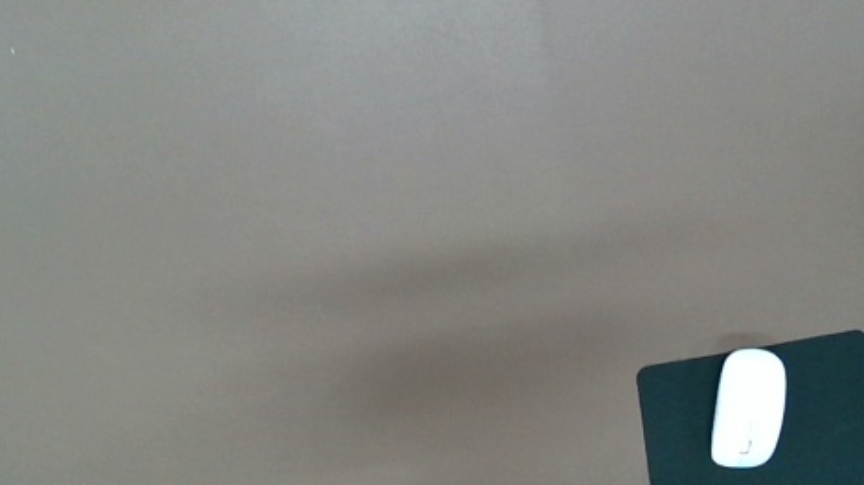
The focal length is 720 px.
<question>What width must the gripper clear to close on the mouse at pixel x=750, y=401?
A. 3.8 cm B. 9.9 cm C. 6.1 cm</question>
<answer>C</answer>
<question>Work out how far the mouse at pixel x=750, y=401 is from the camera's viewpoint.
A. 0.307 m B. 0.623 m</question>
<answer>B</answer>
